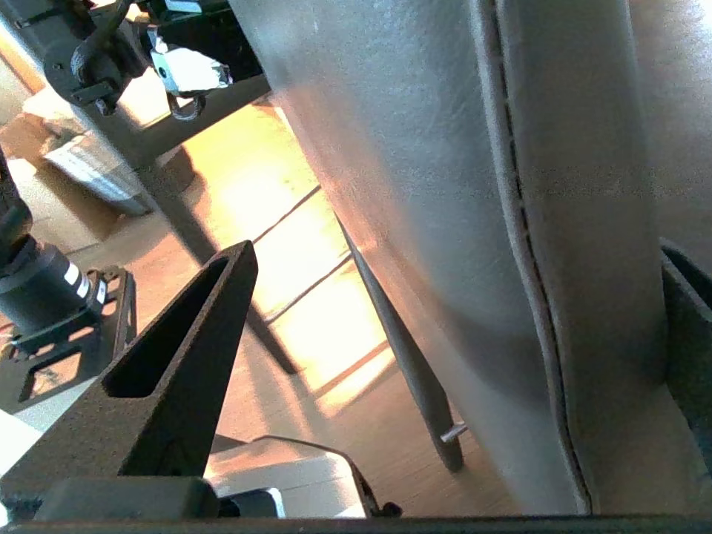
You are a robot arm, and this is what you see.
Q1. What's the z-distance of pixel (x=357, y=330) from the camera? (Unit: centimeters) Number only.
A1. 102.9

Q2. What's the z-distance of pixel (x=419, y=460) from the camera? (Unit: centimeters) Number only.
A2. 76.2

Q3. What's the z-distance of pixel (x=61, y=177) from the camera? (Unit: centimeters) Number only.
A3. 196.0

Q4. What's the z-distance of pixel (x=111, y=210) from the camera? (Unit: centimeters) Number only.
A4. 213.7

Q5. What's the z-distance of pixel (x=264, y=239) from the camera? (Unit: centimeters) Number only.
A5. 143.7

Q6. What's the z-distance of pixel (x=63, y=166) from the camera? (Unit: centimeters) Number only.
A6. 192.0

